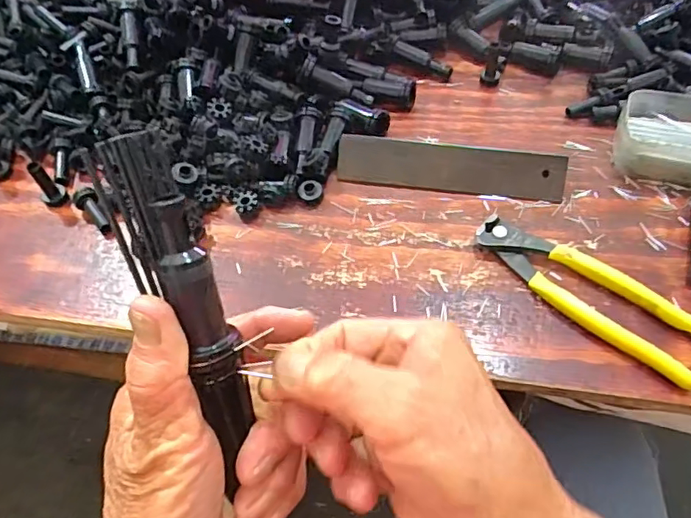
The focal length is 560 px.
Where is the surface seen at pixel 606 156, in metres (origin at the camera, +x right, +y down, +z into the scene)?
(0.211, -0.083, 0.441)

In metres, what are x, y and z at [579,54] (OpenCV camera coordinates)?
(0.216, -0.189, 0.504)

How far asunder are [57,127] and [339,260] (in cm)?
26.2

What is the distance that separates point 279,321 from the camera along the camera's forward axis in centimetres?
25.8

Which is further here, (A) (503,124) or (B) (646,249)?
(A) (503,124)

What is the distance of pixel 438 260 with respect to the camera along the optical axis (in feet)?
1.303

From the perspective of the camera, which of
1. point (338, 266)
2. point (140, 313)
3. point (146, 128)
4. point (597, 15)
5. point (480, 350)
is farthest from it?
point (597, 15)

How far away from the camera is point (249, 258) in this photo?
1.351 feet

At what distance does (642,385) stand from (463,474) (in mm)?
204

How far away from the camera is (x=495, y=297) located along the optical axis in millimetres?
376

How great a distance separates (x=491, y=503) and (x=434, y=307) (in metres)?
0.200

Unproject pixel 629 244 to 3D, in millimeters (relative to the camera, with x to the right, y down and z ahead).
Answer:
(205, -10, 391)

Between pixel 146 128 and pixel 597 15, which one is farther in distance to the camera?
pixel 597 15

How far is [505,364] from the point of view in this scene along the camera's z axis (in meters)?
0.354

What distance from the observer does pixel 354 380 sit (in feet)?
0.667

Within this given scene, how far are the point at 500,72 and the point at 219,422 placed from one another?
0.413 metres

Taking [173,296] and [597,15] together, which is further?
[597,15]

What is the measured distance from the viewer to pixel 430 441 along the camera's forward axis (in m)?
0.187

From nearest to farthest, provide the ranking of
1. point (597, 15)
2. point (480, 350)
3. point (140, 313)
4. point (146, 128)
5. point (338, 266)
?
point (140, 313) < point (480, 350) < point (338, 266) < point (146, 128) < point (597, 15)

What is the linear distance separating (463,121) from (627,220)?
159 millimetres

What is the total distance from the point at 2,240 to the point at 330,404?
34.7 centimetres

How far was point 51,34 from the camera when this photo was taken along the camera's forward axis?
0.524 m

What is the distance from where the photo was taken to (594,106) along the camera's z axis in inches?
18.13
